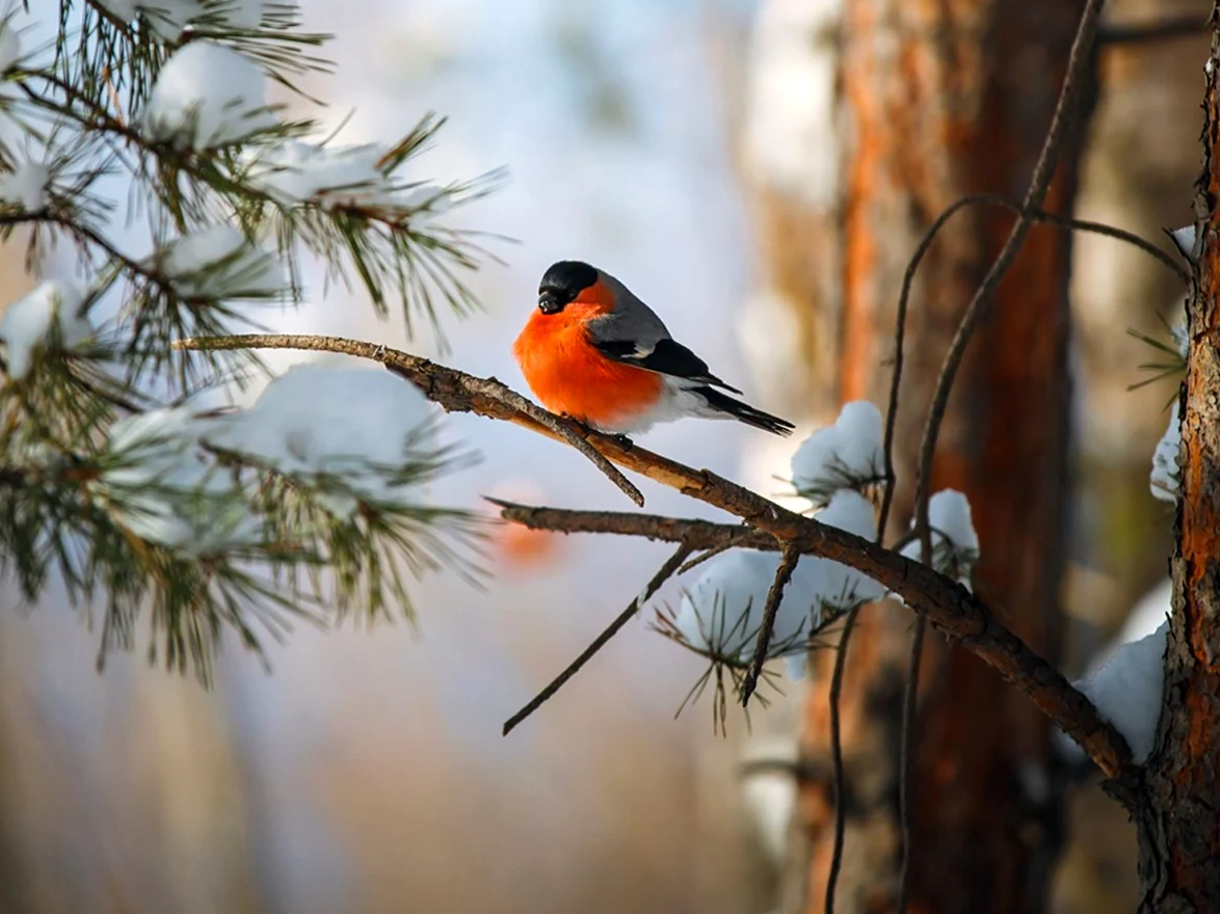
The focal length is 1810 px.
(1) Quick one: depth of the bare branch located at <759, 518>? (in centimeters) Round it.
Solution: 78 cm
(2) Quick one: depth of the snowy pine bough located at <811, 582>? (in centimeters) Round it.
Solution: 84 cm
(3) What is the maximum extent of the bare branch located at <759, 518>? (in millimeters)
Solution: 460 mm
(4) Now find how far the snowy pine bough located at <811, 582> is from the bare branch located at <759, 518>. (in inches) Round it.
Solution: 3 in
